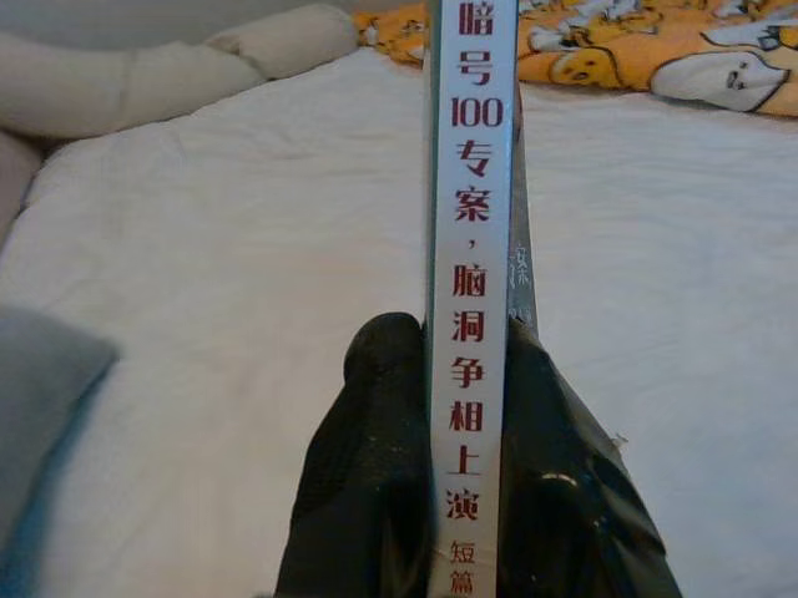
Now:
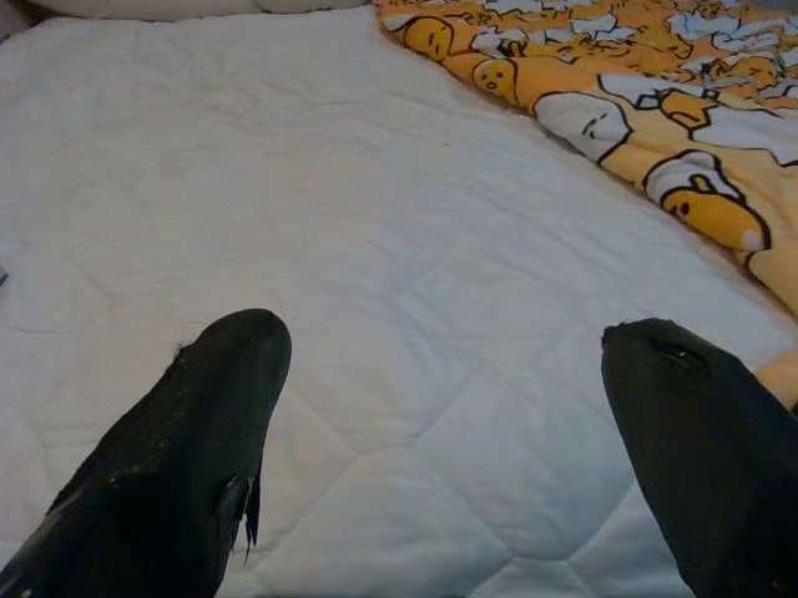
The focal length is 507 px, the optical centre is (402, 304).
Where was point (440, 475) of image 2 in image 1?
out of view
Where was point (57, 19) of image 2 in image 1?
[72, 144]
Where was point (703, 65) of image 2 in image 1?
[740, 2]
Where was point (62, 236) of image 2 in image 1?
[319, 341]
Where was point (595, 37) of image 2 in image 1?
[612, 10]
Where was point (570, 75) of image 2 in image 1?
[670, 41]
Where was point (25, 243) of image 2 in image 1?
[289, 361]
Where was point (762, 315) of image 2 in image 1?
out of view
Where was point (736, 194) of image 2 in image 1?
out of view
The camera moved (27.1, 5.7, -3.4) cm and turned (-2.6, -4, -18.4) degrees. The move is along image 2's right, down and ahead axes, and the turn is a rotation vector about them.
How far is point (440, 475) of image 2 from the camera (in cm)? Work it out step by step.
In image 1: out of view, so can't triangulate
Depth by eye ≈ 31.3 cm
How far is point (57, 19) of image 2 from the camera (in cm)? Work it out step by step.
In image 1: (72, 144)
Lens distortion: small
Corrected for the turn = (72, 144) rotated by (2.6, 4, 18.4) degrees = (182, 36)
Shift in x = 182 - 57 = 125 px
Pixels from centre = 182 - 402 = -220 px
Depth = (focal length · move right - pixels from centre · move ahead) / shift = (507 · 27.1 - (-220) · (-3.4)) / 125 = (13739.7 - 748) / 125 = 12991.7 / 125 = 103.9 cm
